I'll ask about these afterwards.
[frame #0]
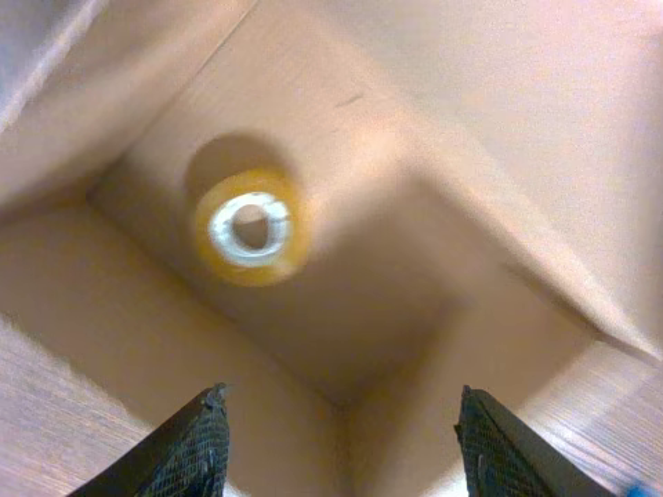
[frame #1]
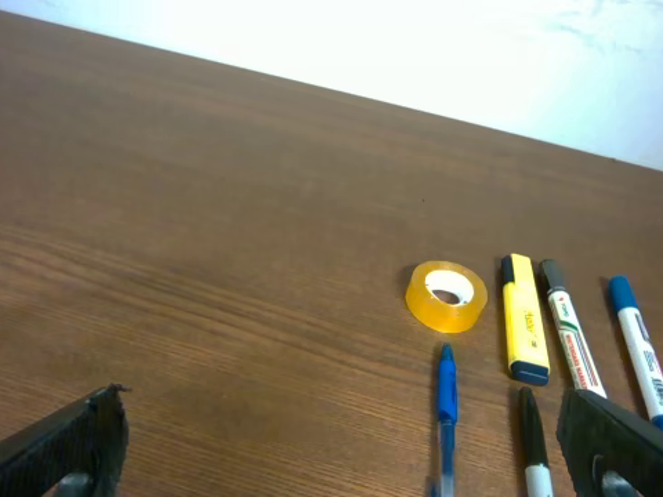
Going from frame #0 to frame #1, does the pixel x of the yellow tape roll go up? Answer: yes
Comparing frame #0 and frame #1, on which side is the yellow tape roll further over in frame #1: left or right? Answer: right
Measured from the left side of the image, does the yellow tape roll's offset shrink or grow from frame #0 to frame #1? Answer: grow
